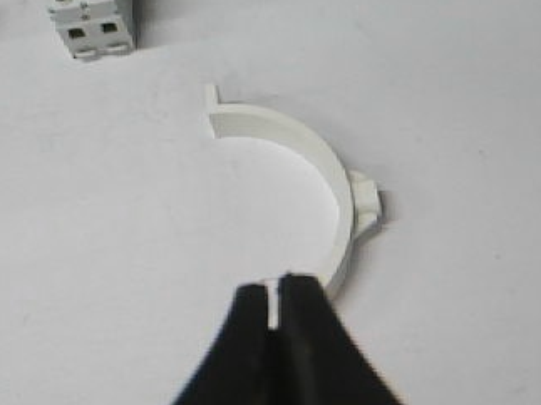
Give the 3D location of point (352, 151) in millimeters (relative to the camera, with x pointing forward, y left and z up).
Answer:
(400, -40, 25)

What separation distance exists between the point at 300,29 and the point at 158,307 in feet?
0.56

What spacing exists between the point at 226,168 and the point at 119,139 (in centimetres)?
6.0

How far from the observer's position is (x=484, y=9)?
43.1 centimetres

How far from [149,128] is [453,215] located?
15.8cm

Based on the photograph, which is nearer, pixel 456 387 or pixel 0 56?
pixel 456 387

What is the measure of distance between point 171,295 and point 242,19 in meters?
0.16

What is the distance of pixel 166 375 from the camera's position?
35.7 centimetres

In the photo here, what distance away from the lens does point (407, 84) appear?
41.4 cm

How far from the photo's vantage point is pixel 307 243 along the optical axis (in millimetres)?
379

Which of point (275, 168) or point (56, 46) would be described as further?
point (56, 46)

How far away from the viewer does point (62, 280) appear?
1.267 ft

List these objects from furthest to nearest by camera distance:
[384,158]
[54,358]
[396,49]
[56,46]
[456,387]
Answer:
[56,46]
[396,49]
[384,158]
[54,358]
[456,387]

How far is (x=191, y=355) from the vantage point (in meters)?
0.36

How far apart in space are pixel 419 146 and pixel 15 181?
0.20 meters

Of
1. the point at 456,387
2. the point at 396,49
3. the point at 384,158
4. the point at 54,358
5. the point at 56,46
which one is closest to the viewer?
the point at 456,387

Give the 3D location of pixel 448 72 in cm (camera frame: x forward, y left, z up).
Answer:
(41.4, -9.0, 6.6)

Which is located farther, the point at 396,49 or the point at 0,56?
the point at 0,56

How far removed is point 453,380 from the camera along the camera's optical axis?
339 mm

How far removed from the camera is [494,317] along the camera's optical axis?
350mm

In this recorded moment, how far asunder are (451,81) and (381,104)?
3.8 centimetres

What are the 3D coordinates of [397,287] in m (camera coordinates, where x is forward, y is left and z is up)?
(0.362, -0.055, -0.036)

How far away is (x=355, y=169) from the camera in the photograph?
394mm
